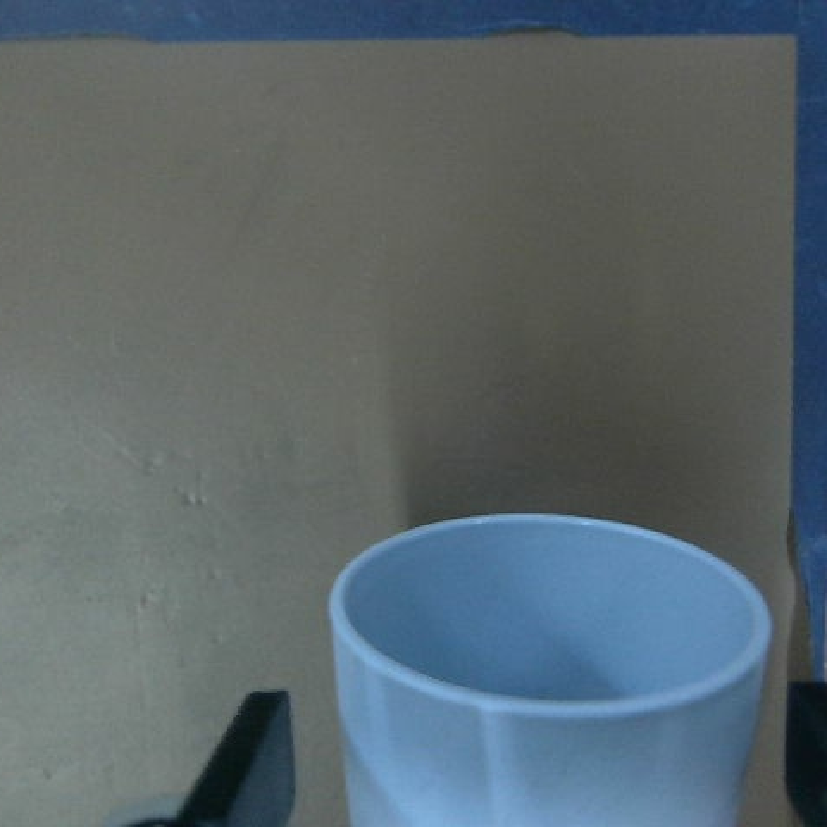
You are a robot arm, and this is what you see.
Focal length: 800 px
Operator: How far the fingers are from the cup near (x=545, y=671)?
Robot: around 21 millimetres
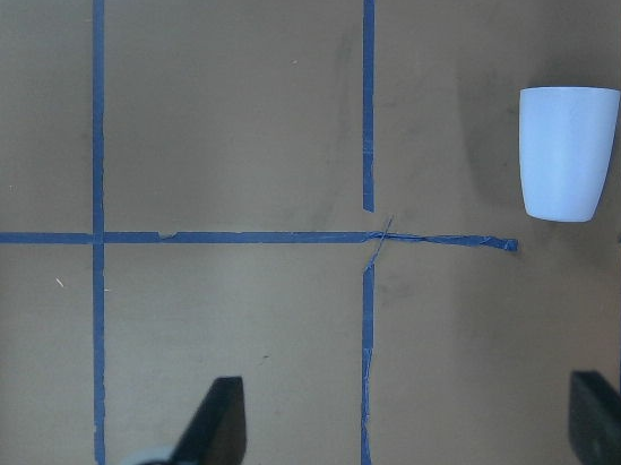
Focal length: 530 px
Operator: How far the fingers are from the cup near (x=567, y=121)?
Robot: around 311 millimetres
